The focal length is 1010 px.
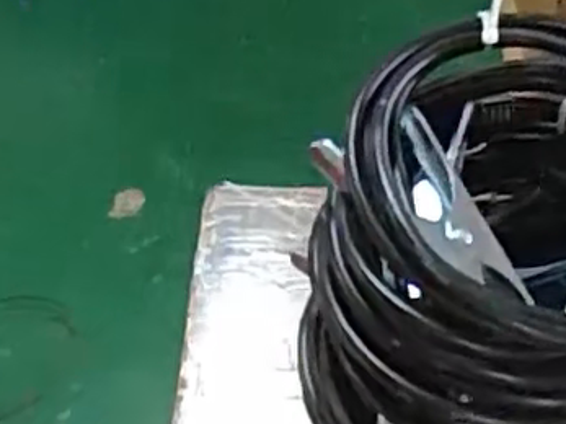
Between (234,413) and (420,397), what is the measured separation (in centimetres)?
15.1

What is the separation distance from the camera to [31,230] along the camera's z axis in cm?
165.7

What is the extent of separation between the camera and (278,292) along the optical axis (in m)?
0.618

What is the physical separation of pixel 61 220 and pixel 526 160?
1200 mm

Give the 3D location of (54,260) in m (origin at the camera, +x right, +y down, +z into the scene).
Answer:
(-0.369, 0.078, 1.637)

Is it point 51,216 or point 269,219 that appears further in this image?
point 51,216

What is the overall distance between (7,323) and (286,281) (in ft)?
3.617

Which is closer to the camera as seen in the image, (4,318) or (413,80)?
(413,80)

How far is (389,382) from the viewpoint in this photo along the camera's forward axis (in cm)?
46.0

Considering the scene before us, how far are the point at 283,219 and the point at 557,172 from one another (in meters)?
0.184

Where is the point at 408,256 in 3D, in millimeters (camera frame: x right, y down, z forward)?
(55, 20, 436)

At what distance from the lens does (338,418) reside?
21.42 inches

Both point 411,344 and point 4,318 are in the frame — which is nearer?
point 411,344

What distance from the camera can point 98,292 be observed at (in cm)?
161.6

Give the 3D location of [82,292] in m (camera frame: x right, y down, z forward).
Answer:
(-0.321, 0.129, 1.616)

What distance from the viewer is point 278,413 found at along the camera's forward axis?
56.5 cm

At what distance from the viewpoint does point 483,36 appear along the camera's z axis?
0.490 metres

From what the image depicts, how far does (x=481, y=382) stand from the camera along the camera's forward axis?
43.0cm

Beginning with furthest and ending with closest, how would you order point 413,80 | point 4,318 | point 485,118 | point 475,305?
point 4,318 > point 485,118 > point 413,80 > point 475,305

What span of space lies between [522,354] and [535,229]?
0.492ft

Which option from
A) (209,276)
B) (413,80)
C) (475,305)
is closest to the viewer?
(475,305)

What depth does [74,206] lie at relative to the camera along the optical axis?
1.674 meters

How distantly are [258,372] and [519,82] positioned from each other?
0.726 feet
